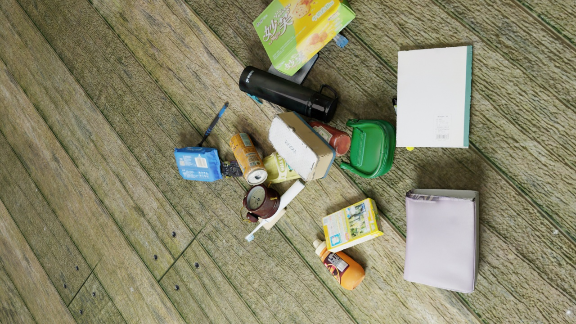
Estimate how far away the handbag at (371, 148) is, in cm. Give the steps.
Opposite edges: (367, 119), (367, 178)
True size ≈ 13.4 cm
Apparent size = 178 - 119 = 59 px
Focal length ≈ 410 px
Distance = focal length * true size / apparent size = 410 * 13.4 / 59 = 93.1 cm
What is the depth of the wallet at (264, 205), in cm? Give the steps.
Opposite edges: (242, 202), (280, 202)
True size ≈ 10.3 cm
Apparent size = 280 - 242 = 38 px
Distance = focal length * true size / apparent size = 410 * 10.3 / 38 = 111.1 cm
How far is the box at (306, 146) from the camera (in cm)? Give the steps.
Opposite edges: (273, 119), (327, 173)
True size ≈ 17.4 cm
Apparent size = sqrt((327 - 273)^2 + (173 - 119)^2) = 76 px
Distance = focal length * true size / apparent size = 410 * 17.4 / 76 = 93.9 cm
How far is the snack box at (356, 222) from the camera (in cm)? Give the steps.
Opposite edges: (324, 234), (378, 214)
True size ≈ 13.7 cm
Apparent size = sqrt((378 - 324)^2 + (234 - 214)^2) = 58 px
Distance = focal length * true size / apparent size = 410 * 13.7 / 58 = 96.8 cm
